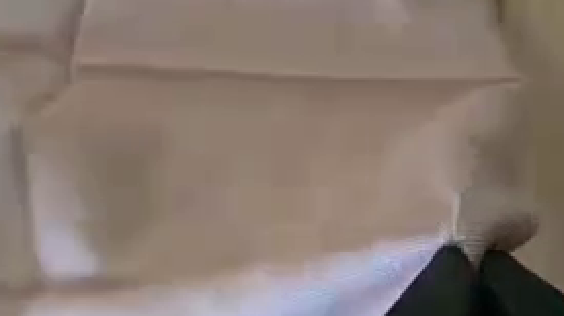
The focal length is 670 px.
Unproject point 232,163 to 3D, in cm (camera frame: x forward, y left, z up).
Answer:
(27.4, 1.8, -0.2)

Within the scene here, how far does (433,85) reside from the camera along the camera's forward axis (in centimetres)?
26.1

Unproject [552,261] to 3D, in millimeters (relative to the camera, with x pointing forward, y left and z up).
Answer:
(245, -105, -41)

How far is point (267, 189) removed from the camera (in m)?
0.265

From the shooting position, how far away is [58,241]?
0.280 meters

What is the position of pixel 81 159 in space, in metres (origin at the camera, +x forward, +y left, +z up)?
(0.288, 0.079, -0.001)

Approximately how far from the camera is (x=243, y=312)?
0.228m

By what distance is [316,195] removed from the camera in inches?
9.99

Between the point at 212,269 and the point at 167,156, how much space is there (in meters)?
0.053

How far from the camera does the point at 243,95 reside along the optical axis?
0.925 ft

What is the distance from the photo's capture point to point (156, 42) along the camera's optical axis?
298mm

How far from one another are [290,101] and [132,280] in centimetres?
9.2

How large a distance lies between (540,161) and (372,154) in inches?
2.73

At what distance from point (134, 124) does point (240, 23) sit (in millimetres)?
61

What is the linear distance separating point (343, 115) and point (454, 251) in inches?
6.49

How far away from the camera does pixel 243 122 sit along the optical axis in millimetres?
279

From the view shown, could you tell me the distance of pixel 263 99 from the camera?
0.279 m
